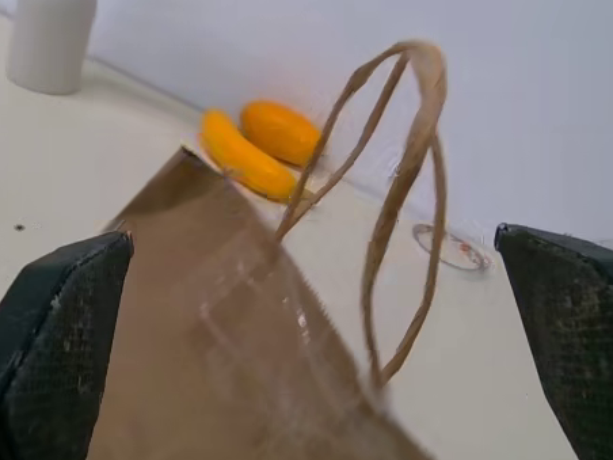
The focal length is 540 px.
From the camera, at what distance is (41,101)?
0.514 m

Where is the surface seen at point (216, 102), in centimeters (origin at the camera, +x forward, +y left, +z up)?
(67.5, 11.6, 16.5)

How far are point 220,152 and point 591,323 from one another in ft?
1.666

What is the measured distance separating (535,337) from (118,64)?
690mm

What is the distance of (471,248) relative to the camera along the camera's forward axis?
645mm

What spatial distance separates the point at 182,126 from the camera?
2.023 ft

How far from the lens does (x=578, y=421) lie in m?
0.084

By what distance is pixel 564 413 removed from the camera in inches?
3.42

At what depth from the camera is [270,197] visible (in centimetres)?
54.6

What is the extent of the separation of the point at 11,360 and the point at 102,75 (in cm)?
66.1

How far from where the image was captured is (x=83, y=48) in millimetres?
542

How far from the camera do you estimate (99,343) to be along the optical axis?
0.275 ft

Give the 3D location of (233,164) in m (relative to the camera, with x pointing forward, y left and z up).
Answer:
(0.550, 0.076, 0.068)

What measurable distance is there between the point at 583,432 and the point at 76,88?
59.5cm

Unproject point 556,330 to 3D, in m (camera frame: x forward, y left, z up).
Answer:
(0.089, -0.039, -0.016)

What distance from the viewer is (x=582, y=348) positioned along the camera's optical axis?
8.2 centimetres
